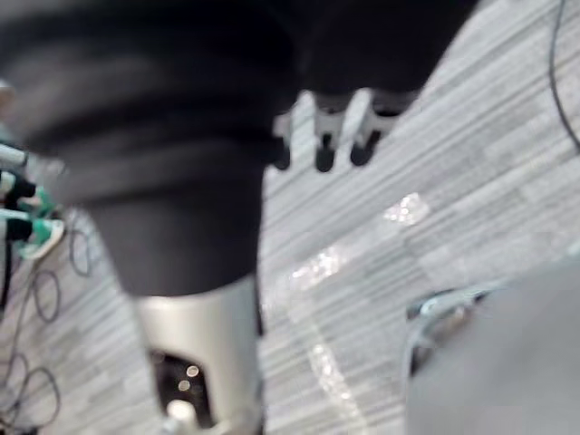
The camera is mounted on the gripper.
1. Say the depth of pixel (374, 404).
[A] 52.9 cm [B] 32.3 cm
A
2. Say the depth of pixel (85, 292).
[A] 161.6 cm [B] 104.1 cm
B
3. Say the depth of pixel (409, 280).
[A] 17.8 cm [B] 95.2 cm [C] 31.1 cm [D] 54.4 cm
D
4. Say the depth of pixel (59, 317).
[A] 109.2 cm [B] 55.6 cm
A
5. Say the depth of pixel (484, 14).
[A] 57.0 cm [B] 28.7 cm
A
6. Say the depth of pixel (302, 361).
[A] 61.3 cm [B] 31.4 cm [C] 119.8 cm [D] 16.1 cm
A
